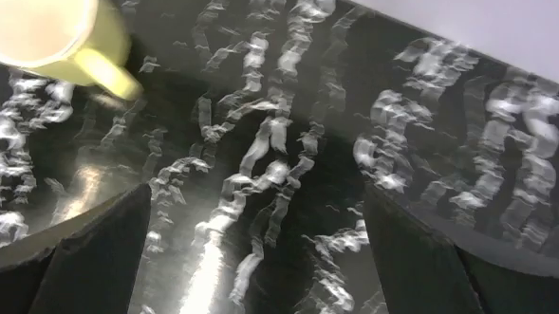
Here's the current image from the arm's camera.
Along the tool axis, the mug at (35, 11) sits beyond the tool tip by 16 centimetres.
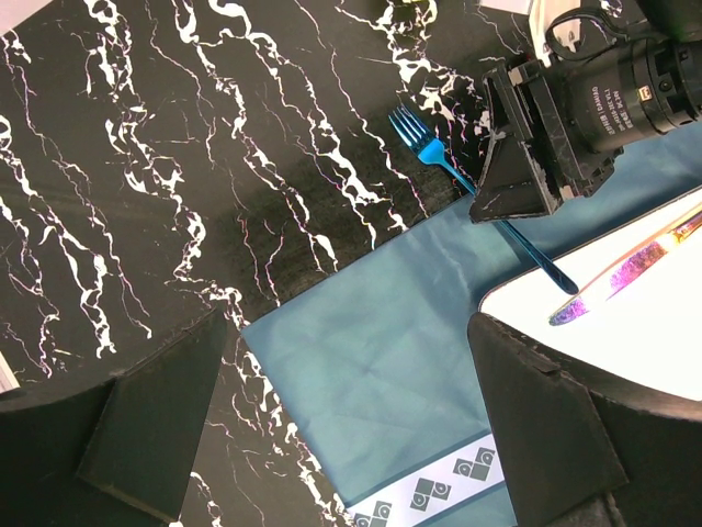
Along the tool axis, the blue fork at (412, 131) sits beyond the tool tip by 26 centimetres.
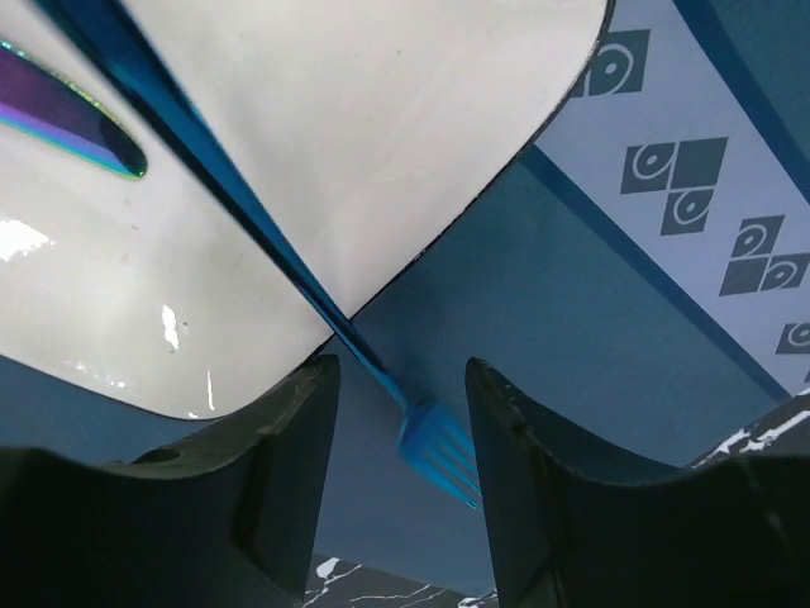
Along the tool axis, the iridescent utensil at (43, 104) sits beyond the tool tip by 2 centimetres.
